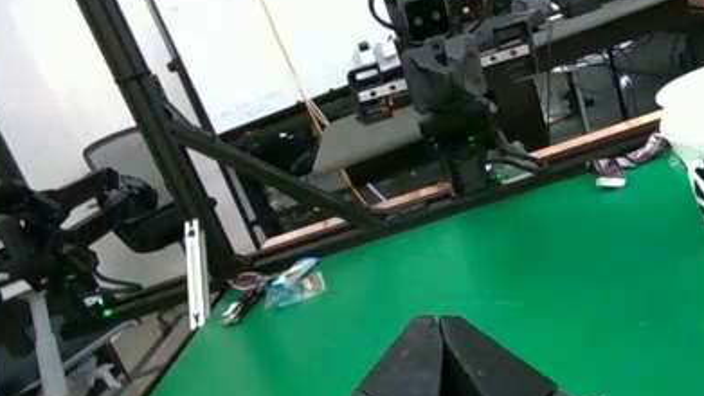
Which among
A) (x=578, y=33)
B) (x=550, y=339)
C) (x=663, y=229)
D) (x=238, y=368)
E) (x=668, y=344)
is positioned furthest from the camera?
(x=578, y=33)

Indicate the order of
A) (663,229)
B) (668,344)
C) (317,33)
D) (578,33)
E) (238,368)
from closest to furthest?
1. (668,344)
2. (663,229)
3. (238,368)
4. (578,33)
5. (317,33)

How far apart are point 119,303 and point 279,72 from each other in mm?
2595

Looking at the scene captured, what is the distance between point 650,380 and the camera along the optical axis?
337 millimetres

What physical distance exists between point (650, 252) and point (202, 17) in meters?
3.19

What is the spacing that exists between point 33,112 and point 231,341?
9.765 ft

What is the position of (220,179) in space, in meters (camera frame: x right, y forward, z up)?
(-0.774, 3.564, 0.106)

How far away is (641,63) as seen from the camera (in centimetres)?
280.7

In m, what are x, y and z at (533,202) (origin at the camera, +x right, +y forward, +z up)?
(0.222, 0.702, -0.006)

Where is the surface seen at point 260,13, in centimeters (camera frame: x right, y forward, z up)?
(-48.9, 328.6, 99.0)

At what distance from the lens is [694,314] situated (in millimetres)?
381

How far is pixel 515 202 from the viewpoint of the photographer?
727 mm

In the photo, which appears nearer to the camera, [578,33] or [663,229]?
[663,229]

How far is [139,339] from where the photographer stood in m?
0.83

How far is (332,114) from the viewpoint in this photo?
11.106 ft

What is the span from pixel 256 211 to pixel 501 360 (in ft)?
12.17

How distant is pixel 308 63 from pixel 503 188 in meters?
2.70

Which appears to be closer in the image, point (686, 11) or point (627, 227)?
point (627, 227)

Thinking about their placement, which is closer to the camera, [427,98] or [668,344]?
[668,344]

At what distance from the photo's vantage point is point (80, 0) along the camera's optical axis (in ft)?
2.40

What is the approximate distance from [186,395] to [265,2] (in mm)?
2995

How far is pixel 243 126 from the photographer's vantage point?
3461 mm

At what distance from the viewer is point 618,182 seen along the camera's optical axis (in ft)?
2.12
